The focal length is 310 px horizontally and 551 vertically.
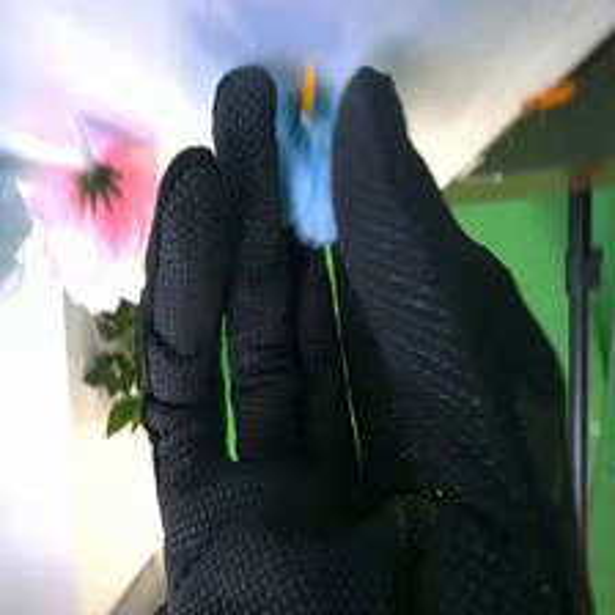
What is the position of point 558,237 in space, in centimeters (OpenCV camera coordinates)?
(84.4, -13.0, 104.4)

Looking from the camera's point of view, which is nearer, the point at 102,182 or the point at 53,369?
the point at 102,182

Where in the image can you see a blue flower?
[311,185]

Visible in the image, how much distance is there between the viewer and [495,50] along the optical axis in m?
0.105

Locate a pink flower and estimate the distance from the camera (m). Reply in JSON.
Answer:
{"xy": [102, 193], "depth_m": 0.126}

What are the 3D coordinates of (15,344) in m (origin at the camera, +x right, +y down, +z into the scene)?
(-2.127, 0.158, 2.216)

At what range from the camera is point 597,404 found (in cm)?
107.9

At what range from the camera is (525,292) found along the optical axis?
1076mm

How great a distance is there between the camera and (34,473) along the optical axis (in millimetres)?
2296

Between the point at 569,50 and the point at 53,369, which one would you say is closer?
the point at 569,50

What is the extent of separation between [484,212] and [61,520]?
303.6cm

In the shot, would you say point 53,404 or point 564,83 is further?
point 53,404

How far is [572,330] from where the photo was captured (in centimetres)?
37.9

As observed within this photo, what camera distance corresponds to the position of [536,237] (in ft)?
3.457

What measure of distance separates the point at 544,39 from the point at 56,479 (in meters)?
3.121

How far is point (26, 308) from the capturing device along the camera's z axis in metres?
2.241

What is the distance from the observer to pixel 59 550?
235.2 cm

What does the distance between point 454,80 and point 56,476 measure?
309.1cm

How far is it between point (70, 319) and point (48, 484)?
0.714 m
